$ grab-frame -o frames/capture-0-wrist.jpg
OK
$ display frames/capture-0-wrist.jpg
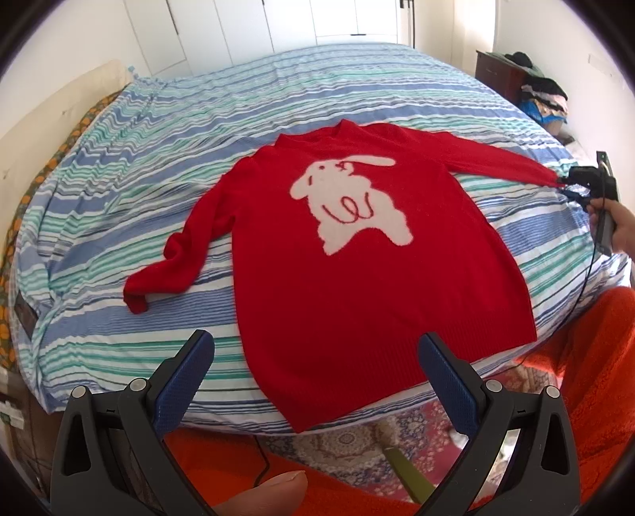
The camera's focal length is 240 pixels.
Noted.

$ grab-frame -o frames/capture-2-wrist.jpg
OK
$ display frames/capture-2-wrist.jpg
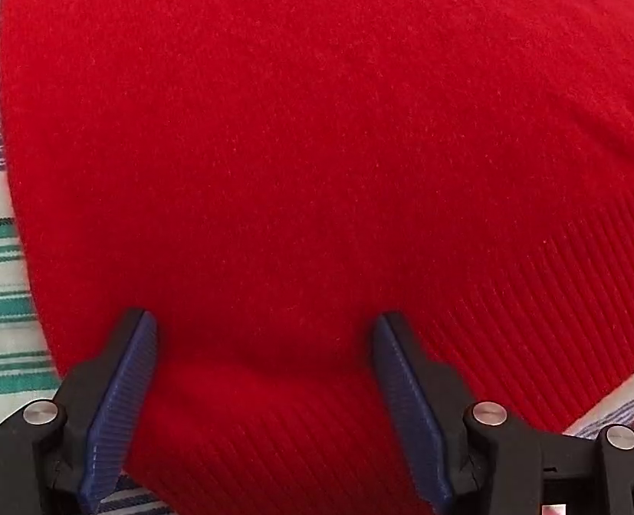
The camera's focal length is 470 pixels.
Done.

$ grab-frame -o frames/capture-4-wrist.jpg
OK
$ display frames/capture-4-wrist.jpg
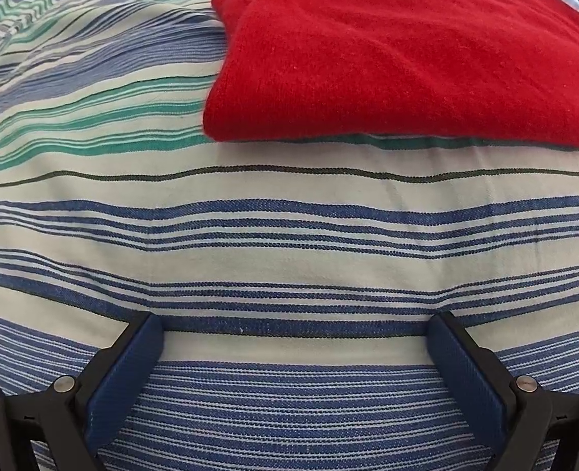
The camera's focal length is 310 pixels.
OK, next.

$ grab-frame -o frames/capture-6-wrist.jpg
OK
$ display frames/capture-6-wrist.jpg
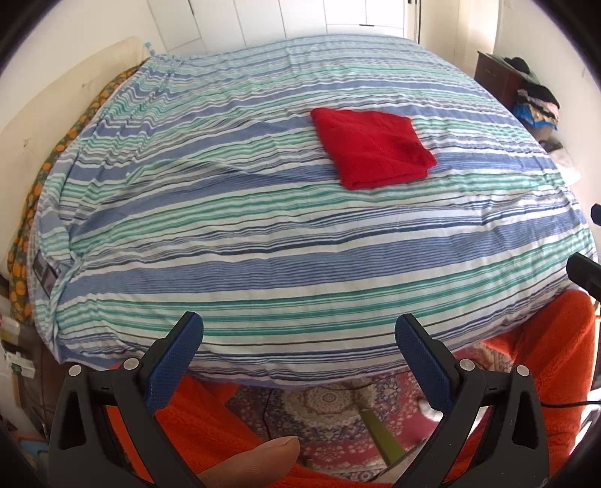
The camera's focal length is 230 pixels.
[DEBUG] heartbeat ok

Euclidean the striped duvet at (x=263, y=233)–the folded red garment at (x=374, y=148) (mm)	281
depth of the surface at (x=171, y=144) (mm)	535
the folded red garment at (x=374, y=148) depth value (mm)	420
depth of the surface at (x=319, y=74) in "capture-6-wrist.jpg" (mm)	650
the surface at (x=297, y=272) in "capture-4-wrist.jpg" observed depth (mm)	95
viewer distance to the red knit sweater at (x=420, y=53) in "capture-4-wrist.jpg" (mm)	108
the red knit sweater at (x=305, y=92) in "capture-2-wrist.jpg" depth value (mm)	117
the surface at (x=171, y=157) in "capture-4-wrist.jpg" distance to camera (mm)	114
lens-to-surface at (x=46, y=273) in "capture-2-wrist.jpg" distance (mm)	98
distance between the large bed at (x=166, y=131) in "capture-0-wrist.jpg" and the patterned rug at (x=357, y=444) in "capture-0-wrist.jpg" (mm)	1126
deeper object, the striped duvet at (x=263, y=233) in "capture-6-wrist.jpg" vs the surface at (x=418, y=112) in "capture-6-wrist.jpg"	surface at (x=418, y=112) in "capture-6-wrist.jpg"
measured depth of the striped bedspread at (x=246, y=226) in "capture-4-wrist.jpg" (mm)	101
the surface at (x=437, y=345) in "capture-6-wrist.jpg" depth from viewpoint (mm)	83
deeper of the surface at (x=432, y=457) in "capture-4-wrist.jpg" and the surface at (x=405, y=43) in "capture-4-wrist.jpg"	surface at (x=405, y=43) in "capture-4-wrist.jpg"
